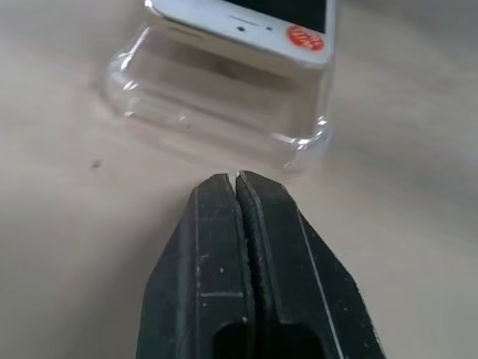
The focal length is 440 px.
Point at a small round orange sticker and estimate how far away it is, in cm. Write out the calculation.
Position in the image: (308, 40)
Endpoints: (286, 31), (322, 46)
Span in pixels = sqrt((322 - 286)^2 + (46 - 31)^2) = 39 px
Actual span: about 1.0 cm
Depth = focal length * actual span / span in pixels = 440 * 1.0 / 39 = 11.3 cm
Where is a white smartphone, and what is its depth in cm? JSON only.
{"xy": [288, 23], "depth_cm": 11.8}
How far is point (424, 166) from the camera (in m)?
0.121
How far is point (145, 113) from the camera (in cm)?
11.3
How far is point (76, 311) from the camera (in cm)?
8.2
